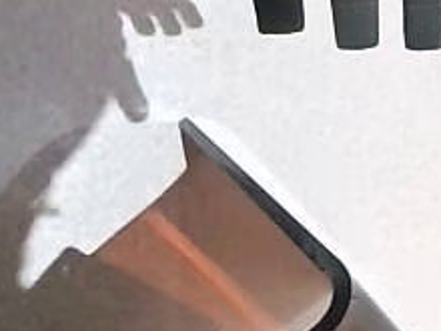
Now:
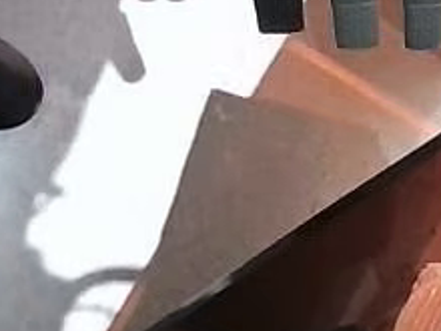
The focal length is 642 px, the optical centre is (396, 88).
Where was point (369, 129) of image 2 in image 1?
[210, 323]
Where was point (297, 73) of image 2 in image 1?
[148, 246]
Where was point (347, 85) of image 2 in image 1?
[199, 272]
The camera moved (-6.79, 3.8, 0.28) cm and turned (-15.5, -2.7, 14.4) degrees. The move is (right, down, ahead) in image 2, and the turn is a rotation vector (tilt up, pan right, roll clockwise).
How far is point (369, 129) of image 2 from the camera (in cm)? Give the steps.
Match in image 1: (210, 323)
Lens distortion: small
With the camera's turn undone = (210, 323) rotated by (15.5, 2.7, -14.4) degrees = (292, 171)
Parallax in x = 292 - 369 = -77 px
Pixels from centre = 292 - 396 = -104 px
Depth = (focal length * move right - pixels from centre * move ahead) / parallax = (642 * (-6.79) - (-104) * 0.28) / (-77) = (-4359.18 - (-29.12)) / (-77) = -4330.06 / (-77) = 56.2 cm
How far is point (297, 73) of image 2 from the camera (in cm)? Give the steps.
Match in image 1: (148, 246)
Lens distortion: small
With the camera's turn undone = (148, 246) rotated by (15.5, 2.7, -14.4) degrees = (214, 119)
Parallax in x = 214 - 297 = -83 px
Pixels from centre = 214 - 396 = -182 px
Depth = (focal length * move right - pixels from centre * move ahead) / parallax = (642 * (-6.79) - (-182) * 0.28) / (-83) = (-4359.18 - (-50.96)) / (-83) = -4308.22 / (-83) = 51.9 cm
